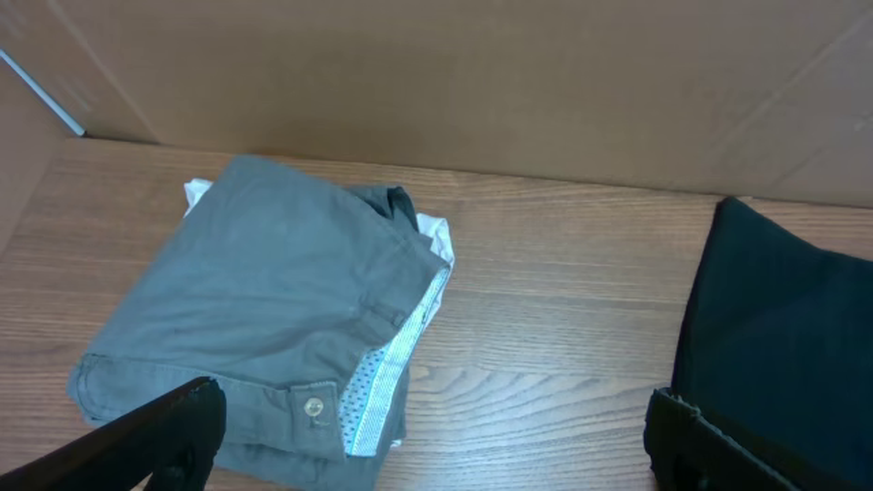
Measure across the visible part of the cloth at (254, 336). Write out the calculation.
Actual span ≈ 26.6 cm
Edge pixels: (217, 463), (302, 175)
Span in pixels = sqrt((302 - 217)^2 + (463 - 175)^2) = 300 px
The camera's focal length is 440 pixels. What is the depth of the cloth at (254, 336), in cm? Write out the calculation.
Distance from the camera = focal length * actual span / span in pixels = 440 * 26.6 / 300 = 39.0 cm
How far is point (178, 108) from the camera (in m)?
0.490
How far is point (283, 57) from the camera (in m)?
0.419
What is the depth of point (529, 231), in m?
0.555
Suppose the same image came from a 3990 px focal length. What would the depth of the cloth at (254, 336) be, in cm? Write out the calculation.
Distance from the camera = focal length * actual span / span in pixels = 3990 * 26.6 / 300 = 353.8 cm
